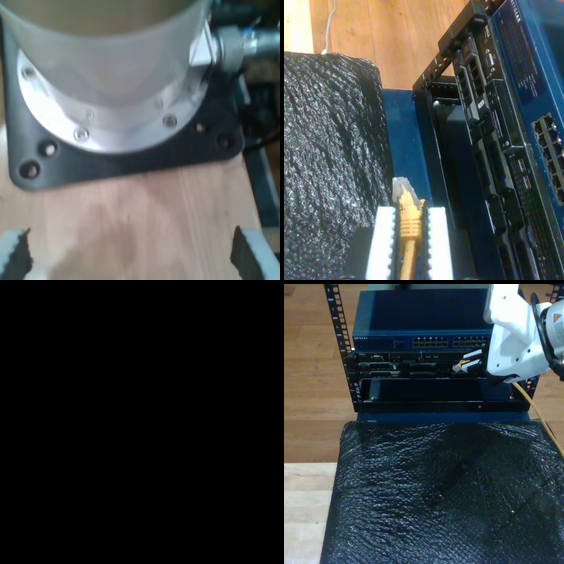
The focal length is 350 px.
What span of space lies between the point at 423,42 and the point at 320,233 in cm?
156.8

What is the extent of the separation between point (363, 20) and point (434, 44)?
1.279 feet

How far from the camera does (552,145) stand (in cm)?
35.3

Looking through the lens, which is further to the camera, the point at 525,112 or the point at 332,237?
the point at 332,237

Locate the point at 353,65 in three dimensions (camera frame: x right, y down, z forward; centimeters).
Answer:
(-10.5, -11.1, 52.3)

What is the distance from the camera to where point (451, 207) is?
530 mm

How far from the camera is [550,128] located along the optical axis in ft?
1.169

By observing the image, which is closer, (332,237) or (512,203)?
(512,203)

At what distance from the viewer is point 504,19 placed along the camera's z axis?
409 mm

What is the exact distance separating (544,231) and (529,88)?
146 millimetres

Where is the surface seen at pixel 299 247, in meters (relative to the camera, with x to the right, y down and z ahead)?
(-0.142, 0.123, 0.407)

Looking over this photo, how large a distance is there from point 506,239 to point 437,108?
272mm

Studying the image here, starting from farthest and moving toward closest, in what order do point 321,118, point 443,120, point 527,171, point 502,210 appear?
point 443,120
point 321,118
point 502,210
point 527,171

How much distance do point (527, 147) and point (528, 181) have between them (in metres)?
0.035

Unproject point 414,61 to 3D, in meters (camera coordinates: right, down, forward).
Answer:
(-0.045, -0.397, 1.784)

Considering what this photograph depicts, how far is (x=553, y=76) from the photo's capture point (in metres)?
0.368

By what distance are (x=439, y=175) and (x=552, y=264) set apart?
0.790 feet

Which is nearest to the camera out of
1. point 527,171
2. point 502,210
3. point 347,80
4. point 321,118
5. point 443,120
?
point 527,171

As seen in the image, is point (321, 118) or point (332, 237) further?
point (321, 118)

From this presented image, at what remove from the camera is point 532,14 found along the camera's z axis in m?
0.392

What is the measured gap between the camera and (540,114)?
1.207 feet

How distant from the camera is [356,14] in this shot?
172.8cm

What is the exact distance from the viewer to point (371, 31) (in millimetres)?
1731
